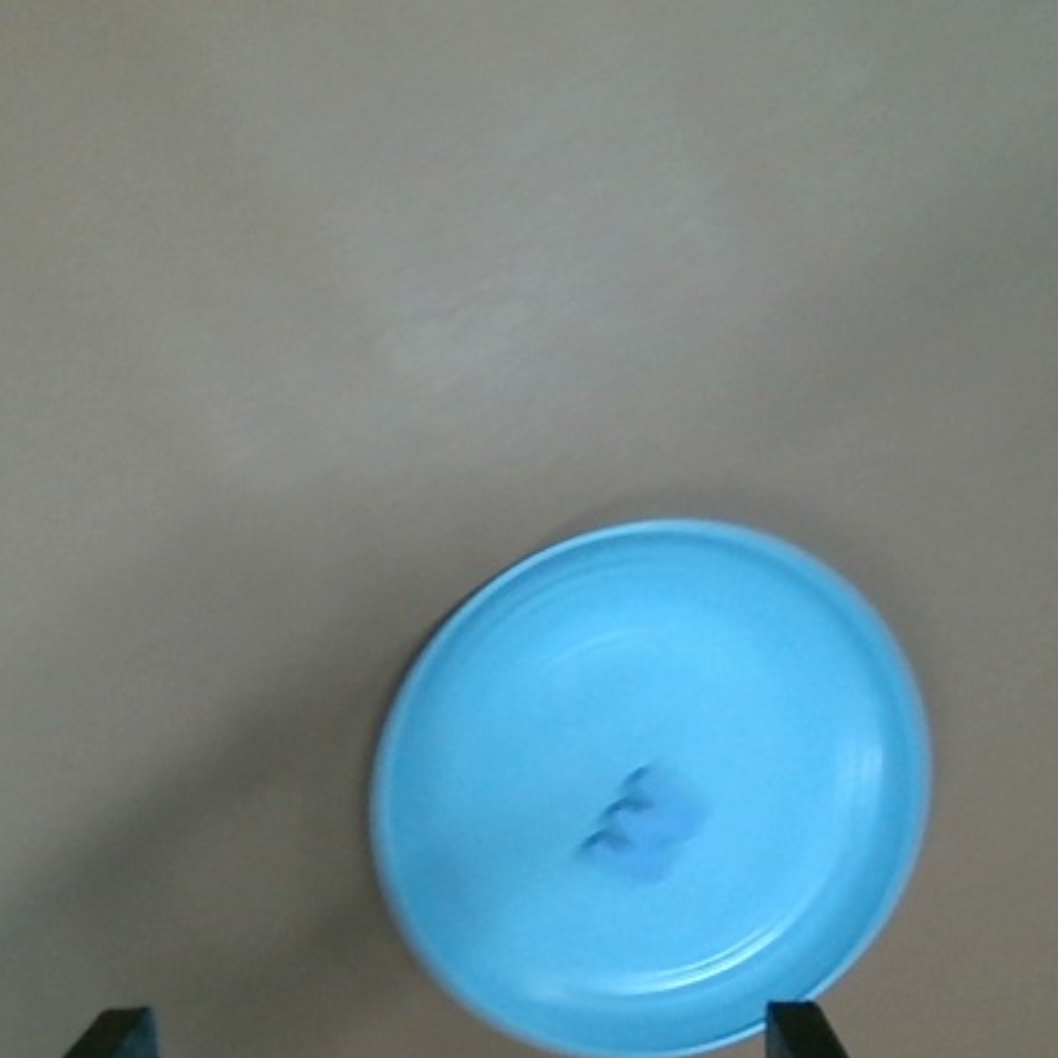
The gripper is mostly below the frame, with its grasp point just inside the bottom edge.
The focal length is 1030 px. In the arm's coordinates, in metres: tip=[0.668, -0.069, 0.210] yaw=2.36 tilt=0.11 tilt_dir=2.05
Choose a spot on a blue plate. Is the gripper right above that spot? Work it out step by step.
Blue plate: at (654, 760)
Where the gripper would land: (437, 728)
Error right in the picture ≈ 0.080 m
Error up in the picture ≈ -0.017 m
Picture right, in the arm's axes = (cos(yaw), sin(yaw)) = (cos(2.36), sin(2.36)) = (-0.710, 0.704)
Picture up, in the arm's axes = (-sin(yaw), cos(yaw)) = (-0.704, -0.710)
Move = error right × picture right + error up × picture up = 0.080 × (-0.710, 0.704) + (-0.017) × (-0.704, -0.710) = (-0.045, 0.068) m
New position = tip + move = (0.668, -0.069) + (-0.045, 0.068) = (0.623, -0.001) m
Length of the move = √((-0.045)² + 0.068²) = 0.082 m
Lined up (within 0.02 m)? 0.082 ≥ 0.02, so no
